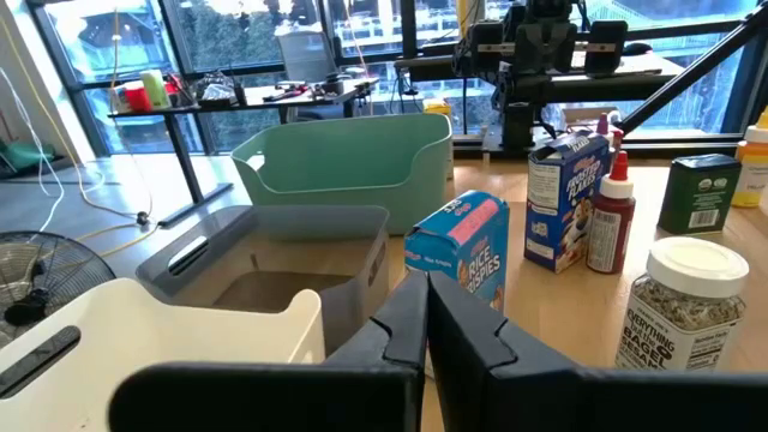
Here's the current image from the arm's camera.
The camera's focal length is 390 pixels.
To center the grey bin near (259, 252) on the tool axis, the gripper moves 16.0 cm to the left and 13.4 cm down.
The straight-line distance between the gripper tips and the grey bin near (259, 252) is 37.8 cm.
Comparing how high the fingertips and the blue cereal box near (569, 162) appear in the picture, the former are lower.
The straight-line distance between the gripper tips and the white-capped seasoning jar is 18.6 cm.
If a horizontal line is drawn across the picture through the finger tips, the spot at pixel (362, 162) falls above it.
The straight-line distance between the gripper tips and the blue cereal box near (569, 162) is 28.9 cm.
